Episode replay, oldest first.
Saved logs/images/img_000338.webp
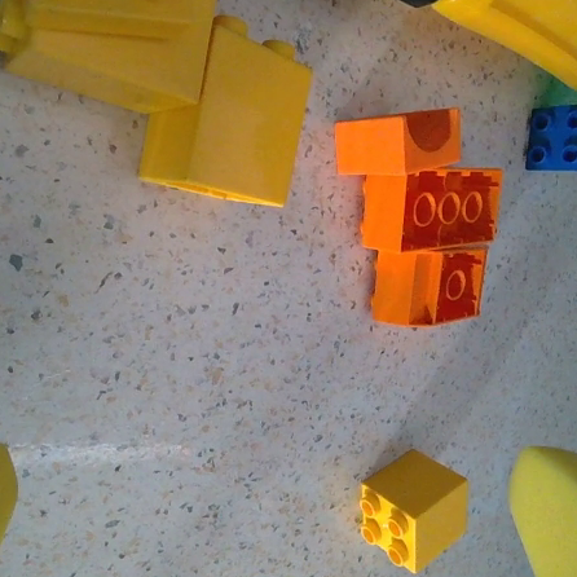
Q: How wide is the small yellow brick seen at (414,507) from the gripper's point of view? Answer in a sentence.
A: To grasp the small yellow brick seen at (414,507), the gripper must open about 5.1 cm.
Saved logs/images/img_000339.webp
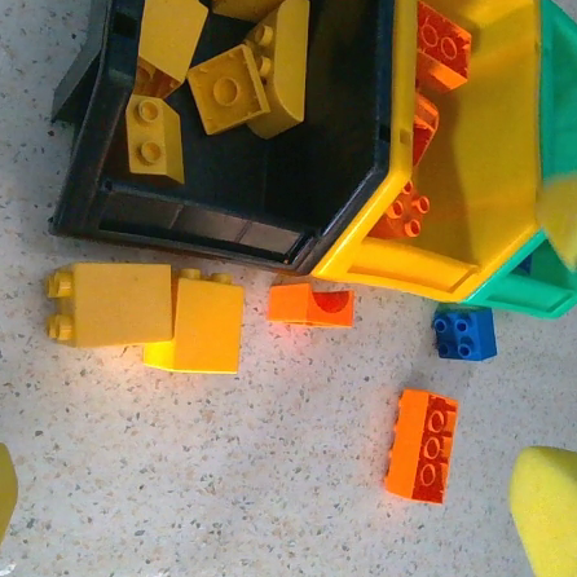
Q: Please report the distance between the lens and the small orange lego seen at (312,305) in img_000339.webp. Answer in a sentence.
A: Looking through the camera, the small orange lego seen at (312,305) in img_000339.webp is about 24.4 cm away.
